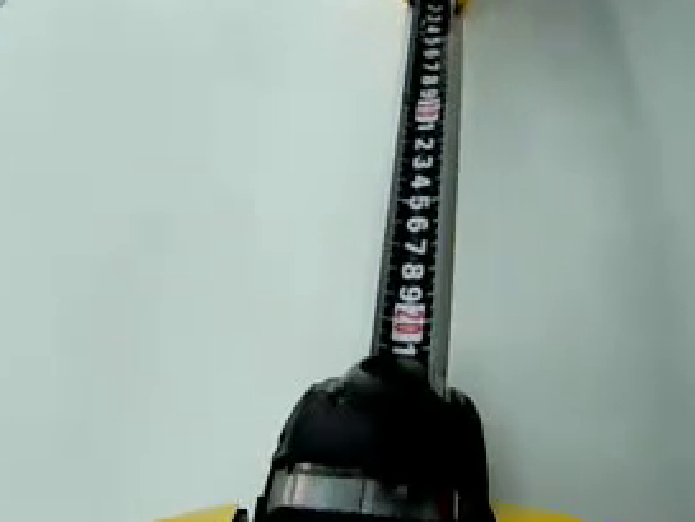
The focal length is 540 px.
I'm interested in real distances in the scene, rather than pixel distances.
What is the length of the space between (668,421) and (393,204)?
0.442 ft

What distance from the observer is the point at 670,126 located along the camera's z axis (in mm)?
227

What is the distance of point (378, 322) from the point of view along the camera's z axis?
0.628 feet

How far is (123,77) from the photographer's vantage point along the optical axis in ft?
0.940

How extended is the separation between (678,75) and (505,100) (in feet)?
0.356

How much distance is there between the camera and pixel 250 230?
0.220m

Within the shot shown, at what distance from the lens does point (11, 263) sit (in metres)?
0.228

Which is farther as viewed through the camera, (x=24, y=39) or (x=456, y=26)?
(x=24, y=39)

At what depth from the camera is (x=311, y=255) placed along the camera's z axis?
0.211 m

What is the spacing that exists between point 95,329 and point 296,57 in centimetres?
17.0

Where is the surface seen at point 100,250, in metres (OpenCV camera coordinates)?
(-0.110, -0.004, 0.225)

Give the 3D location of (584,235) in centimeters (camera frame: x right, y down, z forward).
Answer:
(9.4, -1.0, 20.2)

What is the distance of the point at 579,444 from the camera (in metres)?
0.163

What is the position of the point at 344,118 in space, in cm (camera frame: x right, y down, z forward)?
(-0.2, -6.6, 24.6)

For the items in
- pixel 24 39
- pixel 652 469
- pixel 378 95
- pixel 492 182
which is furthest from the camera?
pixel 24 39

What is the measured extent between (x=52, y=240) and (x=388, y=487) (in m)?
0.212

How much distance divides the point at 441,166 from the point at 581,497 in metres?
0.140

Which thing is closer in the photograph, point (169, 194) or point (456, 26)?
point (169, 194)

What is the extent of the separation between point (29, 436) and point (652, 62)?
13.93 inches

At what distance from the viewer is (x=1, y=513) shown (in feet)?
0.554

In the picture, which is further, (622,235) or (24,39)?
(24,39)

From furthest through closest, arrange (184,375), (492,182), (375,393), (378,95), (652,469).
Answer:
(378,95) → (492,182) → (184,375) → (652,469) → (375,393)

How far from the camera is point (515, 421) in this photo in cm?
17.0
